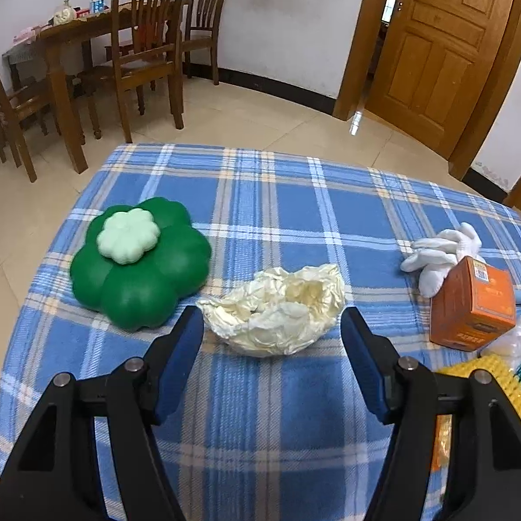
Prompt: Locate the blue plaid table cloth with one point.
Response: column 287, row 223

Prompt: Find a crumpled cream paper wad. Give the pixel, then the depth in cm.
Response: column 274, row 309, 11.0 centimetres

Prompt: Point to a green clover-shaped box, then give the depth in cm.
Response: column 139, row 263, 13.7 centimetres

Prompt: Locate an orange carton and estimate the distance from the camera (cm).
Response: column 471, row 307, 12.2 centimetres

